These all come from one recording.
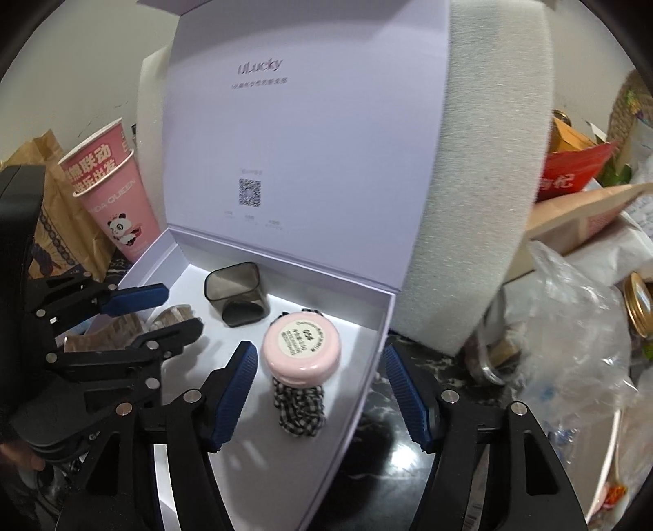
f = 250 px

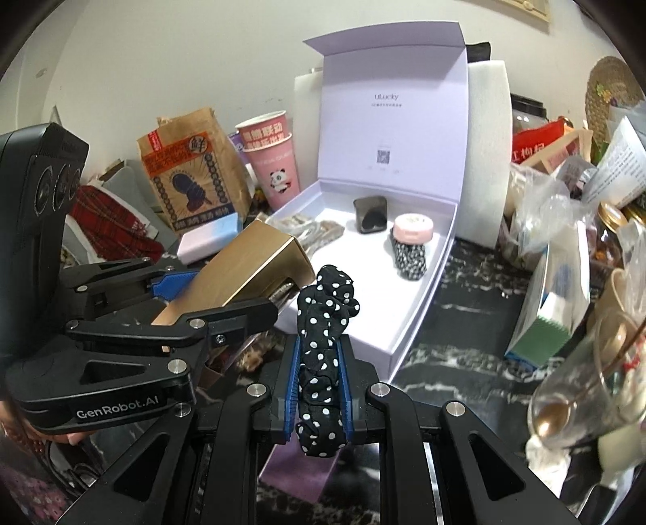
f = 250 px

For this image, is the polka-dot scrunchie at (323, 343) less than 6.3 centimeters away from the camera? no
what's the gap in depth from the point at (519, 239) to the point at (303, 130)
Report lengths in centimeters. 16.7
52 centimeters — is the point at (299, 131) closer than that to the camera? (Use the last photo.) yes
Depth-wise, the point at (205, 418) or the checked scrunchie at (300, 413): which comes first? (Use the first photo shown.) point at (205, 418)
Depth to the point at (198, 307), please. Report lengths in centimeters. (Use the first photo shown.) 22.1
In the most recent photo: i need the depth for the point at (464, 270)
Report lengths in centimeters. 27.0
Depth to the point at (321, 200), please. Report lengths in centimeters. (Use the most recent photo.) 40.0
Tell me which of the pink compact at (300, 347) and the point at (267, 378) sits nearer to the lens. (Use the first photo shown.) pink compact at (300, 347)
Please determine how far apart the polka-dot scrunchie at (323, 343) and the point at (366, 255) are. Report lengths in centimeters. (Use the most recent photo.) 22.8
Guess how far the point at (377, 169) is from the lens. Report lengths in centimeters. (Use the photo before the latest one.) 12.4
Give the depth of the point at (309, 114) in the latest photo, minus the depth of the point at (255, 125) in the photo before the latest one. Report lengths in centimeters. 21.3
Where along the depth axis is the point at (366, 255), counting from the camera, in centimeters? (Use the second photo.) 31.8
